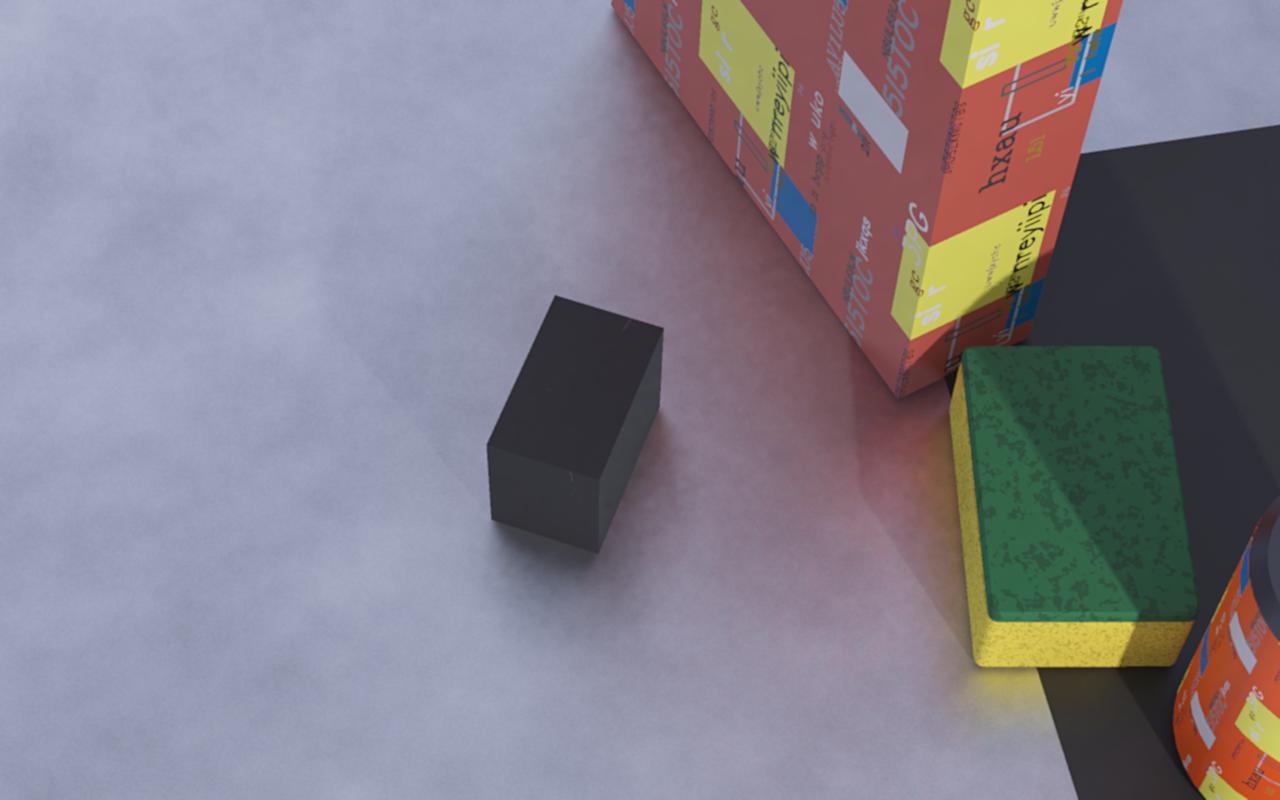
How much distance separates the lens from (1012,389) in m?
0.772

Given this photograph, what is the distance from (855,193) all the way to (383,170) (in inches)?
7.37

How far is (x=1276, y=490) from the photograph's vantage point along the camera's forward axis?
0.797 m

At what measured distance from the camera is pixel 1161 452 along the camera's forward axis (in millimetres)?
760

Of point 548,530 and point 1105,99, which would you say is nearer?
point 548,530

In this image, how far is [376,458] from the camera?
0.797 m

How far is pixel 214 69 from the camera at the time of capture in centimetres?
88.7

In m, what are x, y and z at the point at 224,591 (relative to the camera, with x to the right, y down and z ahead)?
(-0.134, 0.062, 0.768)

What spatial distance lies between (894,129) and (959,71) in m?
0.057

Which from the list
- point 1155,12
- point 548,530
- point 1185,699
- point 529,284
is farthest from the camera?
point 1155,12

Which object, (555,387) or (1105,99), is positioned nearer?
(555,387)

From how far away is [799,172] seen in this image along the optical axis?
808 millimetres

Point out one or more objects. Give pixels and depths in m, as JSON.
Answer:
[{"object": "block", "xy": [575, 423], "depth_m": 0.750}]

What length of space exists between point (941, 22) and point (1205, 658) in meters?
0.205

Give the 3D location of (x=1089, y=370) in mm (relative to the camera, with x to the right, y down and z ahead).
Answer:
(147, -10, 776)

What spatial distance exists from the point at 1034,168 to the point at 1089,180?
13.9cm

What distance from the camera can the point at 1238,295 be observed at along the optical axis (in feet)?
2.756

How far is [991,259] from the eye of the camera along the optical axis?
767 millimetres
